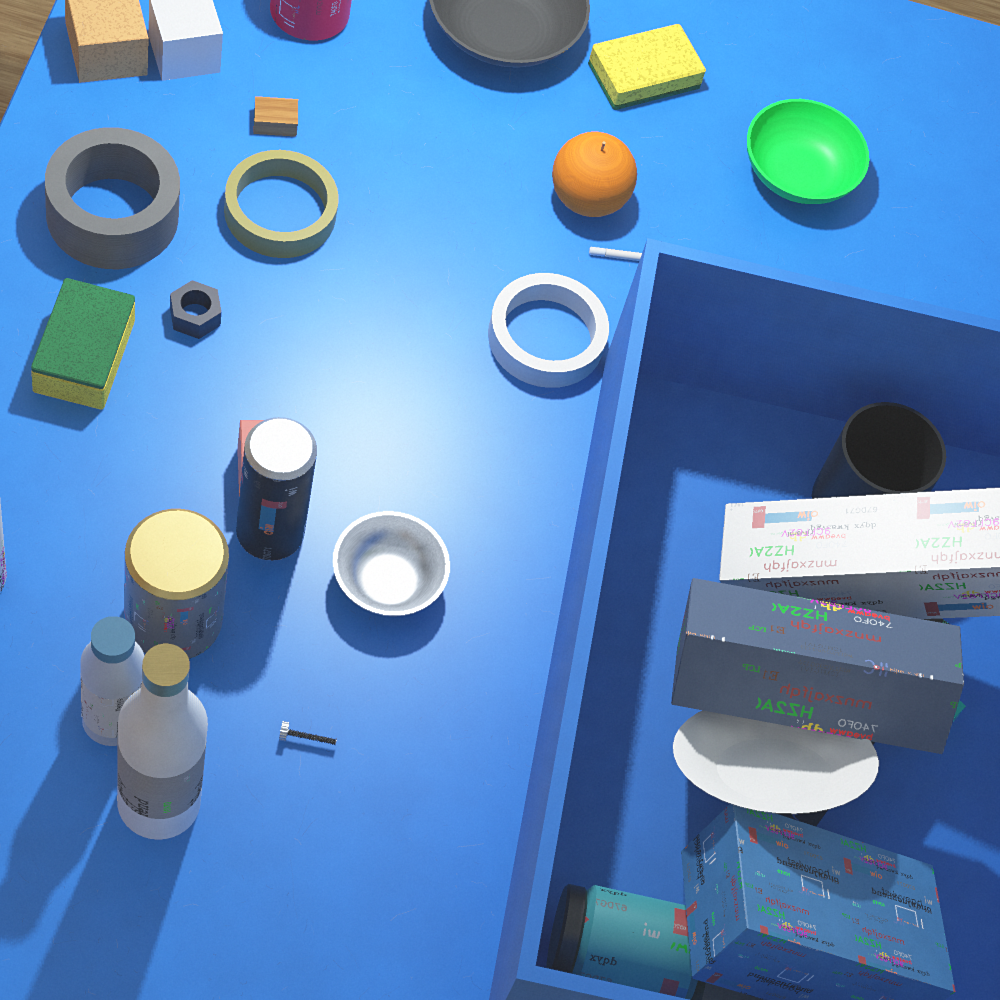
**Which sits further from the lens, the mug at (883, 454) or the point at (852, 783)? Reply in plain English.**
Farther: the mug at (883, 454)

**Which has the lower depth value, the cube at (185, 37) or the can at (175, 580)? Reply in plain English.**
The can is the nearer one.

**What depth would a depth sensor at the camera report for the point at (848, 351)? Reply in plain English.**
That's 6.0 feet.

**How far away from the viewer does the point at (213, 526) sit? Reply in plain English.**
It's 5.5 feet away.

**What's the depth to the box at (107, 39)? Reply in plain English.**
The box at (107, 39) sits about 6.4 feet away.

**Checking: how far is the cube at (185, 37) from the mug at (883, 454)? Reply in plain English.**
Somewhere around 2.2 feet.

